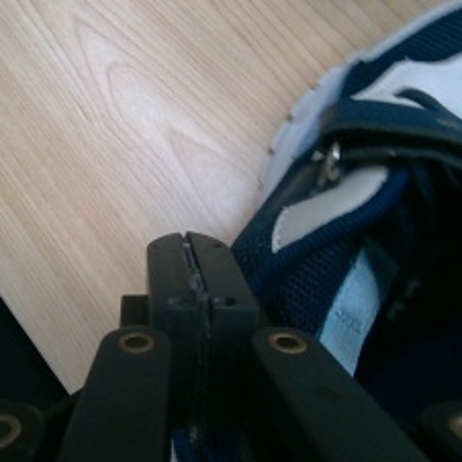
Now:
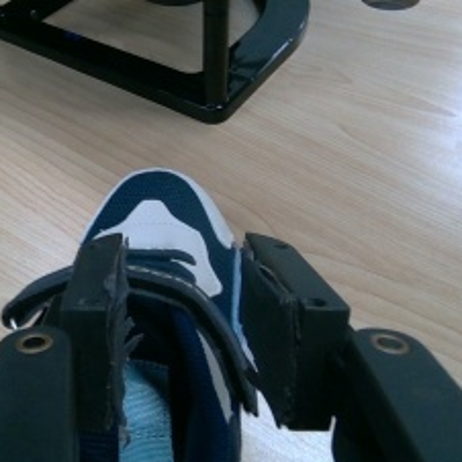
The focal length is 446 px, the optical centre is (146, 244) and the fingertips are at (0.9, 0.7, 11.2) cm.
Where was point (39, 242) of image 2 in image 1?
[217, 54]
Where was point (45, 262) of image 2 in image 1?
[223, 86]
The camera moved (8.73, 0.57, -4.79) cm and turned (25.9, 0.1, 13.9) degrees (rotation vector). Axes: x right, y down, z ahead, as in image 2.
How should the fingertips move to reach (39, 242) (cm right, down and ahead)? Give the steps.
Same point in image 1: (217, 54)
Lens distortion: small
Without the rotation = (217, 54) rotated by (-25.9, -0.1, -13.9) degrees = (190, 254)
Parallax in x = 190 − 39 = 151 px
Pixels from centre = 190 − 146 = 44 px
Depth = (focal length × move right − pixels from centre × move ahead) / parallax = (446 × 8.73 − 44 × (-4.79)) / 151 = (3893.58 − (-210.76)) / 151 = 4104.34 / 151 = 27.2 cm
Right of the camera = (x − centre x) × depth / focal length = (39 − 146) × 27.2 / 446 = -6.5 cm
Down from the camera = (y − centre y) × depth / focal length = (242 − 244) × 27.2 / 446 = -0.1 cm
Offset = (right, down, depth) − fingertips = (-6.5, -0.1, 27.2) − (0.9, 0.7, 11.2) = (-7.4, -0.8, 16.0) cm
Between the fingers? no
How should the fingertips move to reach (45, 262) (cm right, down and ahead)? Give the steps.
Same point in image 1: (223, 86)
Lens distortion: small
Without the rotation = (223, 86) rotated by (-25.9, -0.1, -13.9) degrees = (204, 279)
Parallax in x = 204 − 45 = 159 px
Pixels from centre = 204 − 146 = 58 px
Depth = (focal length × move right − pixels from centre × move ahead) / parallax = (446 × 8.73 − 58 × (-4.79)) / 159 = (3893.58 − (-277.82)) / 159 = 4171.4 / 159 = 26.2 cm
Right of the camera = (x − centre x) × depth / focal length = (45 − 146) × 26.2 / 446 = -5.9 cm
Down from the camera = (y − centre y) × depth / focal length = (262 − 244) × 26.2 / 446 = 1.1 cm
Offset = (right, down, depth) − fingertips = (-5.9, 1.1, 26.2) − (0.9, 0.7, 11.2) = (-6.8, 0.4, 15.0) cm
Between the fingers? no
